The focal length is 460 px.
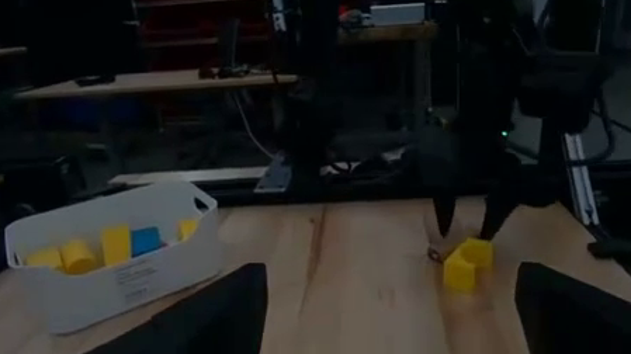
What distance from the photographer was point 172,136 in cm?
402.4

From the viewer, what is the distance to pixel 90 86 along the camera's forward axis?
3045mm

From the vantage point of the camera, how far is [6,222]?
2480 mm

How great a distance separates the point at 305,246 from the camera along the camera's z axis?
0.57 metres

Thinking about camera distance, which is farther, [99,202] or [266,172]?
[266,172]

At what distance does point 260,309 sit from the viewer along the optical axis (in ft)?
0.33

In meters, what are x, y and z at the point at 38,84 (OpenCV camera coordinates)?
(-2.172, -0.717, 3.830)

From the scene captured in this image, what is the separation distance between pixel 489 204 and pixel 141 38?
4.16 metres

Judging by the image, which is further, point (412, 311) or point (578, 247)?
point (578, 247)

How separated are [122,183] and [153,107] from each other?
3329 millimetres

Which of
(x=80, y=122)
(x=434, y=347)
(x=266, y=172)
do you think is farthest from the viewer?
(x=80, y=122)

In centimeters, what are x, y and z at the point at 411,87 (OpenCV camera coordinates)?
(68.7, -63.4, 325.0)

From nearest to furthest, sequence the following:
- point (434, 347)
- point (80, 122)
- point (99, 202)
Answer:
1. point (434, 347)
2. point (99, 202)
3. point (80, 122)

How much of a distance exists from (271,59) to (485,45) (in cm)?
273.5

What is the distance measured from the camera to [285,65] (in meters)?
2.92

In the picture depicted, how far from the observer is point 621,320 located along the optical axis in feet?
0.23

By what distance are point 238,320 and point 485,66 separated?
0.44 m

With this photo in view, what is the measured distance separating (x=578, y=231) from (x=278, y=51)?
2.64 metres

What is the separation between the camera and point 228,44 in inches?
140.42

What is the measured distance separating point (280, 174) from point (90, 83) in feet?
9.29

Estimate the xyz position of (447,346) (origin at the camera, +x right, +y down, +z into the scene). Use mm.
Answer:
(113, 144, 370)

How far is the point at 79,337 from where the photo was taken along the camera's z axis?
442 millimetres

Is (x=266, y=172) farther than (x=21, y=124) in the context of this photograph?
No
